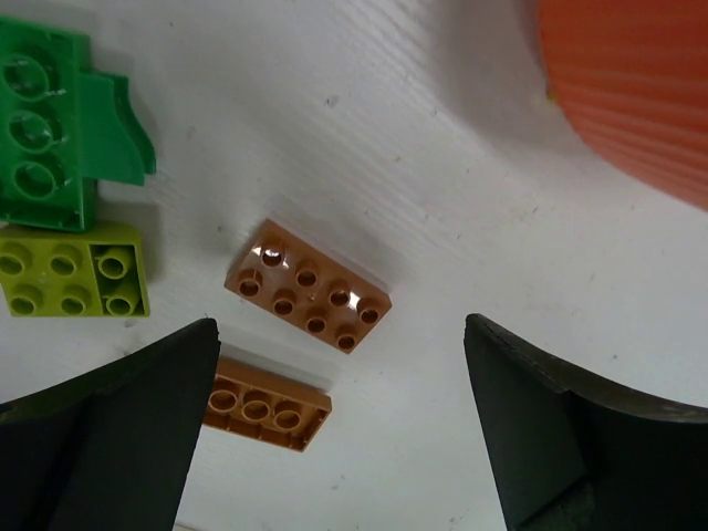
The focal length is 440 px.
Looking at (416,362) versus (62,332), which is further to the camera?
(416,362)

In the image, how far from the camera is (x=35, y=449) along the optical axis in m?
0.064

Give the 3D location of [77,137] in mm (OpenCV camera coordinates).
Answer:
(-86, -41, 134)

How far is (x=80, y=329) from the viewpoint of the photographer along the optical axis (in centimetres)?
18.2

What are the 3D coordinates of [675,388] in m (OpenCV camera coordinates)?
(0.186, 0.070, 0.252)

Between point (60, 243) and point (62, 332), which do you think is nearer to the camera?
point (60, 243)

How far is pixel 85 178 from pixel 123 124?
23 millimetres

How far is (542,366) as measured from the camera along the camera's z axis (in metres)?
0.096

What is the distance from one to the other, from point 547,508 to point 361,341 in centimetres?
11.5

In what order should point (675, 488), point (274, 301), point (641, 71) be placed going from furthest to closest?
point (274, 301)
point (641, 71)
point (675, 488)

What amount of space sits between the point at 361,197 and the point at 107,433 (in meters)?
0.117

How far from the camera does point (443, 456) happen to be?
0.252 meters

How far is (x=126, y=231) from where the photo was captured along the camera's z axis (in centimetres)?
15.4

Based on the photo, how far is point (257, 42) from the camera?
141 mm

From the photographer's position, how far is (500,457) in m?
0.112

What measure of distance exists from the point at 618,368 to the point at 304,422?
0.172m

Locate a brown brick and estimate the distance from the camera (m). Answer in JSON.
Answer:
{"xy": [308, 288], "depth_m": 0.177}

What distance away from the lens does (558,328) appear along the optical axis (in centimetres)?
21.7
